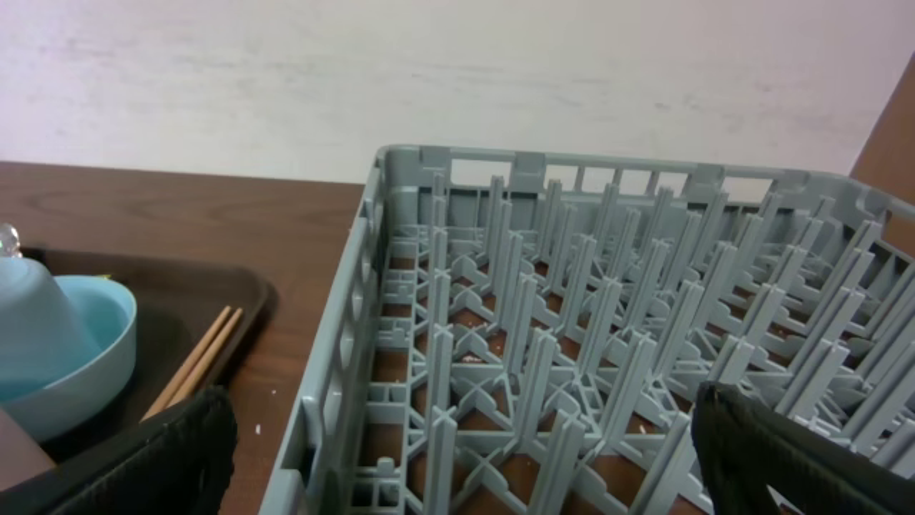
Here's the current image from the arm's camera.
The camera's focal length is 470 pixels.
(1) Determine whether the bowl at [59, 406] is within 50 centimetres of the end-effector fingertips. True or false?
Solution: True.
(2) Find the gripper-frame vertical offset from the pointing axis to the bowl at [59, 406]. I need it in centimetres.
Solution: 10.9 centimetres down.
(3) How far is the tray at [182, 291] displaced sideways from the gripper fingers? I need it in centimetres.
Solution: 22.9 centimetres left.
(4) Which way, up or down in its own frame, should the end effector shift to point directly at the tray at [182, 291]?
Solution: Down.
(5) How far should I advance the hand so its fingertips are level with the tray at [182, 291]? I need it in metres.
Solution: 0.265 metres.
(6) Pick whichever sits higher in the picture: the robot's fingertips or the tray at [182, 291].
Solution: The tray at [182, 291].
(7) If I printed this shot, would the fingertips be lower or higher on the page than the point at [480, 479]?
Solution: Higher.
